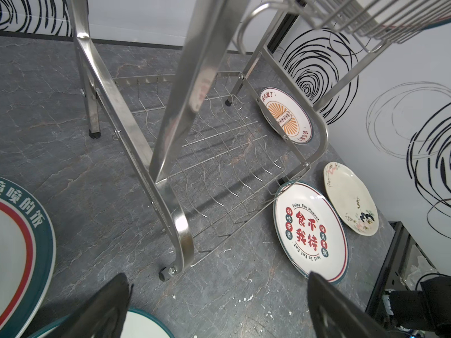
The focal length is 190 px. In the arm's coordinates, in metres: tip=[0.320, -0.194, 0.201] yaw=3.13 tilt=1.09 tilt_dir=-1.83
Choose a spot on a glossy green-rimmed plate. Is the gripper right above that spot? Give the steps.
Glossy green-rimmed plate: at (1, 240)
Where the gripper would land: (152, 295)
Error right in the picture ~ -0.164 m
Error up in the picture ~ 0.047 m
Picture right, in the arm's axes = (cos(yaw), sin(yaw)) = (cos(3.13), sin(3.13)) = (-1.000, 0.012)
Picture up, in the arm's axes = (-sin(yaw), cos(yaw)) = (-0.012, -1.000)
Move = error right * picture right + error up * picture up = -0.164 * (-1.000, 0.012) + 0.047 * (-0.012, -1.000) = (0.163, -0.049) m
Goal = tip + move = (0.320, -0.194) + (0.163, -0.049) = (0.483, -0.243) m
Length of the move = sqrt(0.163**2 + (-0.049)**2) = 0.170 m
Lined up (within 0.02 m)? 0.170 >= 0.02, so no
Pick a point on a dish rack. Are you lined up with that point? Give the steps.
Dish rack: at (212, 165)
Where the gripper would land: (152, 295)
Error right in the picture ~ 0.080 m
Error up in the picture ~ 0.208 m
Picture right, in the arm's axes = (cos(yaw), sin(yaw)) = (cos(3.13), sin(3.13)) = (-1.000, 0.012)
Picture up, in the arm's axes = (-sin(yaw), cos(yaw)) = (-0.012, -1.000)
Move = error right * picture right + error up * picture up = 0.080 * (-1.000, 0.012) + 0.208 * (-0.012, -1.000) = (-0.082, -0.207) m
Goal = tip + move = (0.320, -0.194) + (-0.082, -0.207) = (0.238, -0.401) m
Length of the move = sqrt((-0.082)**2 + (-0.207)**2) = 0.223 m
Lined up (within 0.02 m)? 0.223 >= 0.02, so no
